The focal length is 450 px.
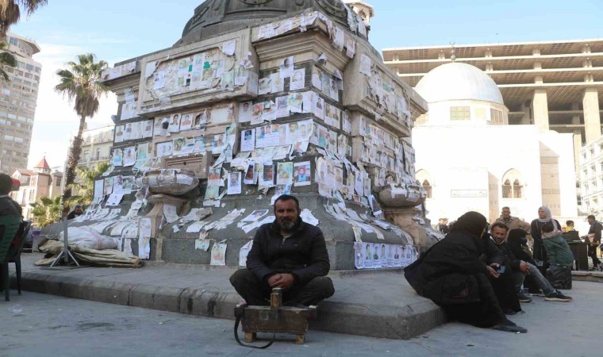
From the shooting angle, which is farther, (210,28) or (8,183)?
(210,28)

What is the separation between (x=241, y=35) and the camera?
6891mm

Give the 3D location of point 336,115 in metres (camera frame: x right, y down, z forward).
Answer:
(0.53, -0.97, 6.85)

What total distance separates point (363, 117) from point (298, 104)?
1447mm

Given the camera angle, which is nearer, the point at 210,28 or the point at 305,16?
the point at 305,16

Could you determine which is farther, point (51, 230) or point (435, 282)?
point (51, 230)

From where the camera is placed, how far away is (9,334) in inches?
119

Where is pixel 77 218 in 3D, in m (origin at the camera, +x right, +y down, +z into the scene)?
(-4.02, 0.72, 8.03)

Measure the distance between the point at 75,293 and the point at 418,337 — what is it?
3577mm

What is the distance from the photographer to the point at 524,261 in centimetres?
528

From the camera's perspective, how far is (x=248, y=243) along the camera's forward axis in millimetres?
5410

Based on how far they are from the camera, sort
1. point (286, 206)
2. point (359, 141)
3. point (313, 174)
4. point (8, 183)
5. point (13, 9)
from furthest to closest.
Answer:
point (13, 9)
point (359, 141)
point (313, 174)
point (8, 183)
point (286, 206)

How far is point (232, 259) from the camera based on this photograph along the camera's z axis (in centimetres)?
550

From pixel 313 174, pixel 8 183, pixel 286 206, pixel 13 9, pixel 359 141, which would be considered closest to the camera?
pixel 286 206

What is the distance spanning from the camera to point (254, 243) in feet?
11.5

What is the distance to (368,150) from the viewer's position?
7.39m

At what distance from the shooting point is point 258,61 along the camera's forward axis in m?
6.92

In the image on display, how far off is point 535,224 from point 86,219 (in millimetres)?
7774

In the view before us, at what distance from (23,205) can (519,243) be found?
63676mm

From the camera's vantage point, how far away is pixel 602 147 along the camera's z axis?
151 ft

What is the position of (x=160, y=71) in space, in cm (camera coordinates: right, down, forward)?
(-244, -185, 774)

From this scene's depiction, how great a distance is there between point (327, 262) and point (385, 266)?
2770 mm

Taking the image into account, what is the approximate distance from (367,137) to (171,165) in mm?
3238
